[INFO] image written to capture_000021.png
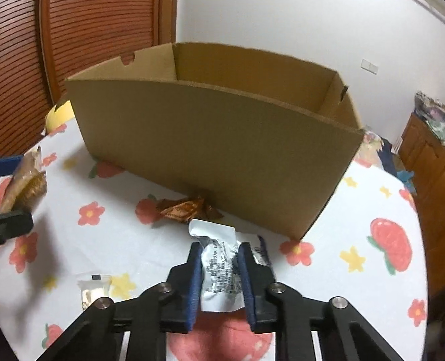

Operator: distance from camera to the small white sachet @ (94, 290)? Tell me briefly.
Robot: Depth: 122mm.
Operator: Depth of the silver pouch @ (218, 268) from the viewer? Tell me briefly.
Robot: About 109mm.
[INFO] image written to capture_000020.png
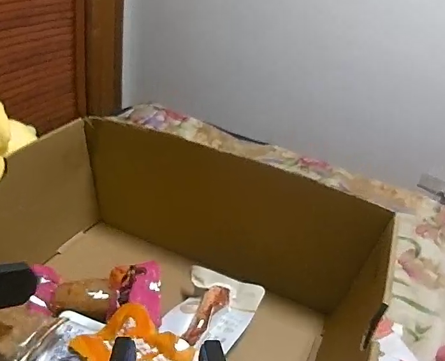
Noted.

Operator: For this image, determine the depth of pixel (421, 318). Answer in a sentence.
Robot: I'd estimate 754mm.
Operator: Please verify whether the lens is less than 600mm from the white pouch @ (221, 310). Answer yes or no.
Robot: yes
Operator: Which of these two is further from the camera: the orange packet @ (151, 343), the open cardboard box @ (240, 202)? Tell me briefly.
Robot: The open cardboard box, by depth.
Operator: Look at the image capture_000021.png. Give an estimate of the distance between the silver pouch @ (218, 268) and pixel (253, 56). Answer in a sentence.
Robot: I'd say 323mm.
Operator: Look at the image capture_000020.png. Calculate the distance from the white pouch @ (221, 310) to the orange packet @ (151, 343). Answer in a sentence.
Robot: The distance is about 71mm.
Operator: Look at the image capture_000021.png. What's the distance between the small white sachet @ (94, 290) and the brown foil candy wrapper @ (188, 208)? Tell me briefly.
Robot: Straight line: 109mm.
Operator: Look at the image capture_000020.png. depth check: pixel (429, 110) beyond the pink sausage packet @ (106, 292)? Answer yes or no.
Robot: yes
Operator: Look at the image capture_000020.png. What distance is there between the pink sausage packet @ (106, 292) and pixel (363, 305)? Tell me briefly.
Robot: Somewhere around 200mm.
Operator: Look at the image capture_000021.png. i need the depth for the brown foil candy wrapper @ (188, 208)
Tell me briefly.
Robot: 179mm, roughly.
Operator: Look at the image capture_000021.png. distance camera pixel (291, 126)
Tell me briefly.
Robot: Estimated at 112mm.
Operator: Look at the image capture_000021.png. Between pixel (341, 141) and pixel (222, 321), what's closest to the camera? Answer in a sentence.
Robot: Pixel (341, 141) is nearer.
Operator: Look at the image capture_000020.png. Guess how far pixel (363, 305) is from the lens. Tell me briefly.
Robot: Looks like 236mm.
